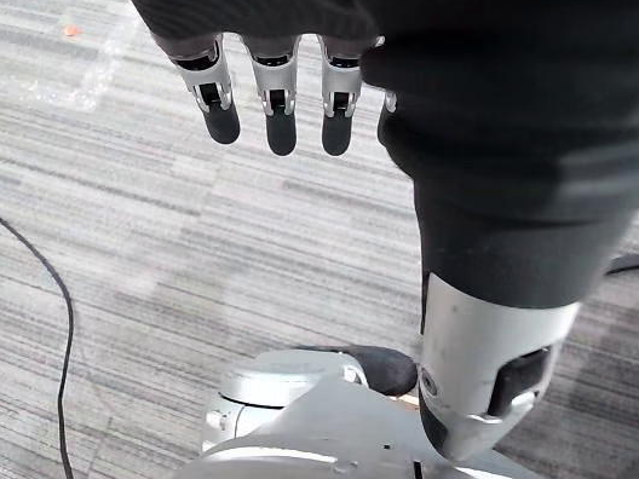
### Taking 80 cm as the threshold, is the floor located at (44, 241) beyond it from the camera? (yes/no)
No.

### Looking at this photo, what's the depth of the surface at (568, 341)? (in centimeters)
Approx. 54.1 cm.

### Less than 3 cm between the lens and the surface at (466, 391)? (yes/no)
No.

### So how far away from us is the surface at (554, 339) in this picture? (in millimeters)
Approx. 71 mm.

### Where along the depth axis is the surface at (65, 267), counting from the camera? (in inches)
Approx. 23.2 in.

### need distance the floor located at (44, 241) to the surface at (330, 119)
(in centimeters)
Approx. 62.3 cm.

